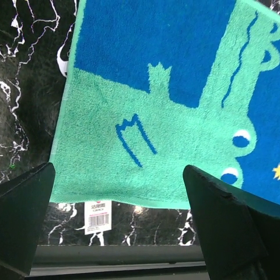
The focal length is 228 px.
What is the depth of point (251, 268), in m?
0.075
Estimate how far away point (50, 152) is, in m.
0.214
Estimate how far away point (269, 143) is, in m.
0.318
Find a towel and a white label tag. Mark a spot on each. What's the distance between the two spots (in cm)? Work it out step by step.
Towel: at (167, 116), depth ~ 25.0 cm
White label tag: at (97, 216), depth ~ 24.8 cm
Offset across the image ~ 13.3 cm
Depth offset = 25.0 - 24.8 = 0.2 cm
Straight-line distance = sqrt(offset across the image**2 + depth offset**2) = sqrt(13.3**2 + 0.2**2) = 13.3 cm
